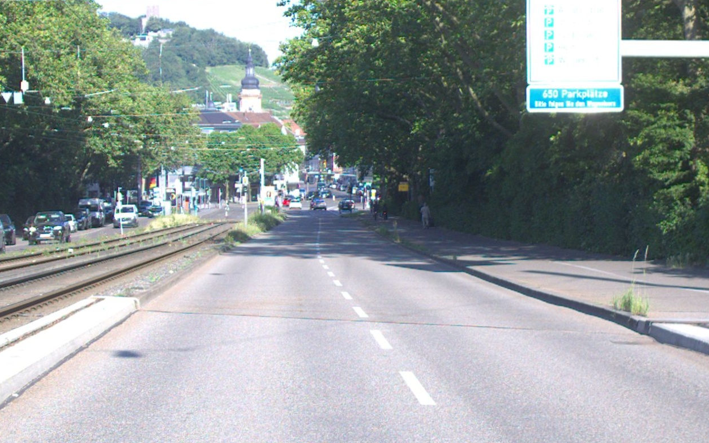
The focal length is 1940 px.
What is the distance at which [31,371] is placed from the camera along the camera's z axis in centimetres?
1640

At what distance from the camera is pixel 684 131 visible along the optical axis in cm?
4203

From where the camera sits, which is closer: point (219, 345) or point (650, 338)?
point (219, 345)

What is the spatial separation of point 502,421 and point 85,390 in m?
3.94

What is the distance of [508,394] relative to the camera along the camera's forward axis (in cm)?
1620

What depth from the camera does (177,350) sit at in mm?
21083

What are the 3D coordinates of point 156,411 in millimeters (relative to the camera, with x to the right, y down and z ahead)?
(-1515, 1441, 14789)

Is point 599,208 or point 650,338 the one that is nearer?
point 650,338

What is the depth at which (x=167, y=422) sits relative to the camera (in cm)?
1404

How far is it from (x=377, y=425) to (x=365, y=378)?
3845 mm

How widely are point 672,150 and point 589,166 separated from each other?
18.0 meters

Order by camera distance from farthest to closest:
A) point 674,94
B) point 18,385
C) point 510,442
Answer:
point 674,94
point 18,385
point 510,442

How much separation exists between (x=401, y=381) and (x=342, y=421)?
328 cm

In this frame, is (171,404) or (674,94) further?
(674,94)

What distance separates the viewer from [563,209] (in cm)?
6512

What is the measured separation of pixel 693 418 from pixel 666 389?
246 centimetres

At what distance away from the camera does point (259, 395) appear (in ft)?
53.2

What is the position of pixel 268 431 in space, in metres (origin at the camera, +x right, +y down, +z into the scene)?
(-0.60, 1.45, 13.46)

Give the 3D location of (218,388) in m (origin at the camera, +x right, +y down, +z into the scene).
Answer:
(-1.18, 1.44, 16.71)

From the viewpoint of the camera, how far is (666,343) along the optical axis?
22458mm

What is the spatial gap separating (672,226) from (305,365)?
2685 centimetres

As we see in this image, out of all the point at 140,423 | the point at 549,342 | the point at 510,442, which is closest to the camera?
the point at 510,442

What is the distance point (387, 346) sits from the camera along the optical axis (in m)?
21.7
